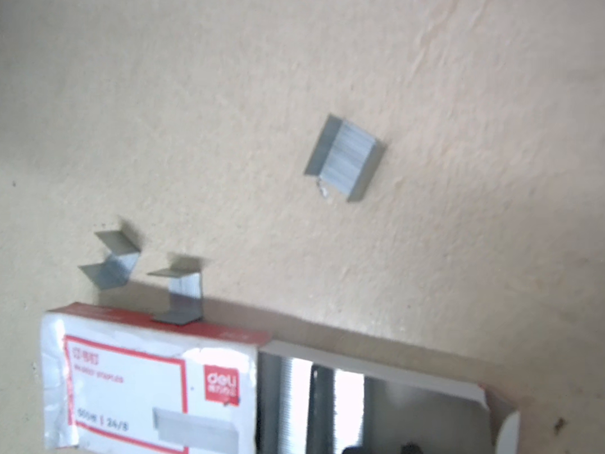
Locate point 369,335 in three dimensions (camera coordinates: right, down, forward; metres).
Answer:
(0.017, 0.026, 0.093)

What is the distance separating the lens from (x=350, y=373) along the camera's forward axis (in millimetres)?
92

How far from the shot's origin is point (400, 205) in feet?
0.286

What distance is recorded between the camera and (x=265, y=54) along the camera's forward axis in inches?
4.00

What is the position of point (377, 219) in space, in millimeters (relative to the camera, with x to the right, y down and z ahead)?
(19, -2, 90)

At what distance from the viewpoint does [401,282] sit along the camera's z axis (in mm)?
88

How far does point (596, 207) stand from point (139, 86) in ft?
0.397

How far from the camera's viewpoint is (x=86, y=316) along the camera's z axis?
12.1 cm

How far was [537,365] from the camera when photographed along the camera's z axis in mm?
74

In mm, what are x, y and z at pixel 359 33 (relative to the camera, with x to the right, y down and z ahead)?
(14, -41, 90)

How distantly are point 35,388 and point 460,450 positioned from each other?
0.152m

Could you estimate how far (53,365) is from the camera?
0.409ft

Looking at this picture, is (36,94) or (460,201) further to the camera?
(36,94)

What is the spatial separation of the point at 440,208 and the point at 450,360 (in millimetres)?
34

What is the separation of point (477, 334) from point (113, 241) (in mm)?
109

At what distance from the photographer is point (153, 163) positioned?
12.1 centimetres

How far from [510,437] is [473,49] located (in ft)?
0.266

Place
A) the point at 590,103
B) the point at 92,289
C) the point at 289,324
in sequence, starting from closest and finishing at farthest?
the point at 590,103 → the point at 289,324 → the point at 92,289

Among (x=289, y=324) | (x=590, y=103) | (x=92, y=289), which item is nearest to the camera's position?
(x=590, y=103)

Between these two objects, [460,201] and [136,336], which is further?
[136,336]

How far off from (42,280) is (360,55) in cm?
12.8

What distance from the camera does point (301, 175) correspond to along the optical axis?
0.326 ft
